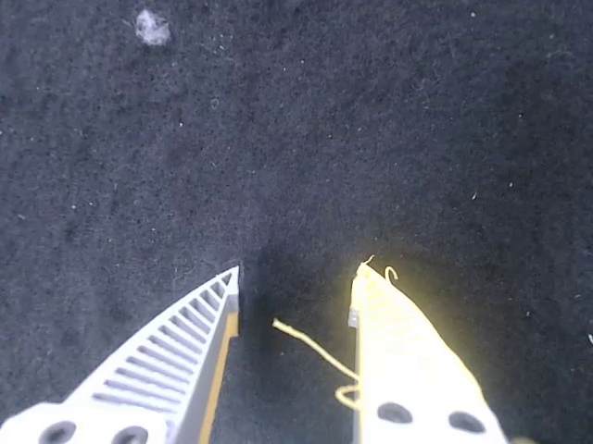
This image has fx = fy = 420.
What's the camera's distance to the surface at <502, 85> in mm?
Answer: 144
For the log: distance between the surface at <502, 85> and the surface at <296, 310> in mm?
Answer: 104
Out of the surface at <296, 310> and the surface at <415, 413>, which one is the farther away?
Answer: surface at <296, 310>
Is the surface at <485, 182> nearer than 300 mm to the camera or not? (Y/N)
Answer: Y.
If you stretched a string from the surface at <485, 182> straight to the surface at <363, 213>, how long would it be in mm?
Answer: 42
